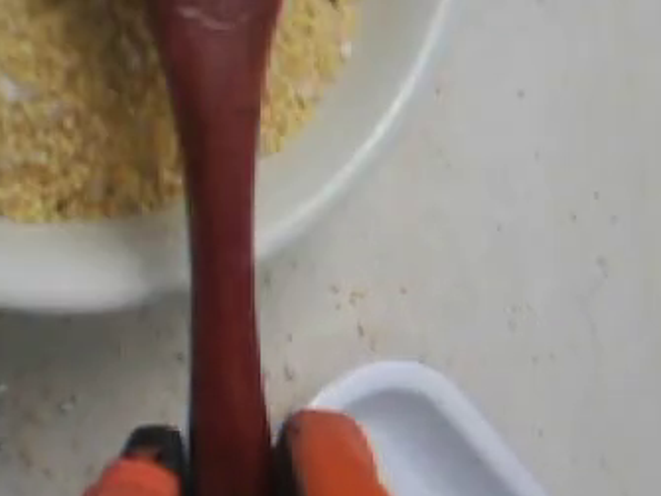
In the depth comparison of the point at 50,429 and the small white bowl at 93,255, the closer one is the small white bowl at 93,255.
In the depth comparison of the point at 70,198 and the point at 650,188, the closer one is the point at 70,198.
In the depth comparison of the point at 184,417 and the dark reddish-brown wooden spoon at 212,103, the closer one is the dark reddish-brown wooden spoon at 212,103.
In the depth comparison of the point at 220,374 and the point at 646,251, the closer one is the point at 220,374.
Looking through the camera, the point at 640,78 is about 11 inches away.
